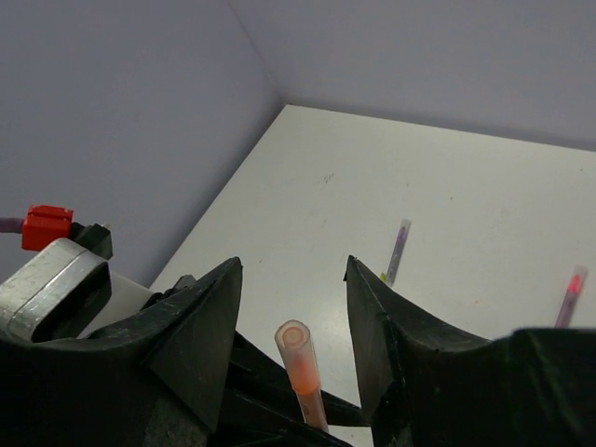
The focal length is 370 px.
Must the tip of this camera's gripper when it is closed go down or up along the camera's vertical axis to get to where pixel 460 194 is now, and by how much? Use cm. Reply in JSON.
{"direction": "up", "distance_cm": 6.4}

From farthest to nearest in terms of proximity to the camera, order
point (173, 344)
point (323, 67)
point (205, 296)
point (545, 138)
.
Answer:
1. point (323, 67)
2. point (545, 138)
3. point (205, 296)
4. point (173, 344)

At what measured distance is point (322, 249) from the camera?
66.5cm

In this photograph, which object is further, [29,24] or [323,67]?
[323,67]

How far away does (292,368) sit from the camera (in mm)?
146

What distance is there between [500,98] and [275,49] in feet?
1.562

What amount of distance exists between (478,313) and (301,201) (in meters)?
0.384

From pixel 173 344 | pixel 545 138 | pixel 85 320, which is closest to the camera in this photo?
pixel 173 344

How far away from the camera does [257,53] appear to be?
0.858 m

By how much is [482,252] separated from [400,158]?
0.242 metres

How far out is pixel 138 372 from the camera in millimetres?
61

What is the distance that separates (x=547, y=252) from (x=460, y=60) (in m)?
0.319

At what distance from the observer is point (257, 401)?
0.613 feet

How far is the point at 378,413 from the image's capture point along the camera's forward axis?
0.082 m

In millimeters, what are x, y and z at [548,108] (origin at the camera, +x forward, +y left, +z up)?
(557, -373, 174)

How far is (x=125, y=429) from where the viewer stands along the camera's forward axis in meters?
0.062

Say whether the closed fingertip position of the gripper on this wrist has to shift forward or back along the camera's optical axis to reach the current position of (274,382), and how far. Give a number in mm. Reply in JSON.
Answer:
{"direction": "forward", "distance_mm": 44}

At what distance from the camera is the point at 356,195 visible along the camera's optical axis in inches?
27.52

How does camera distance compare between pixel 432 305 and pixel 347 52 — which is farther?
pixel 347 52

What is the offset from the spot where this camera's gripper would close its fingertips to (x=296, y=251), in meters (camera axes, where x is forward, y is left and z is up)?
(0.537, 0.012, -0.038)

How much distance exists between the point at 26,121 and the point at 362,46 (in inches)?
22.49

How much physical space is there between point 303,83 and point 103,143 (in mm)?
447

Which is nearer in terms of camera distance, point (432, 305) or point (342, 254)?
point (432, 305)

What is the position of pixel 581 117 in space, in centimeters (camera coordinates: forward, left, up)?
(54.1, -41.2, 15.5)

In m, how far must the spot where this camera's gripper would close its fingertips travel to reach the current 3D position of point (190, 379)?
0.070

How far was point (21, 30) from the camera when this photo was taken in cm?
53.3

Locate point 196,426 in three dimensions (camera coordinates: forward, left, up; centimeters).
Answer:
(9.1, 2.7, -5.1)
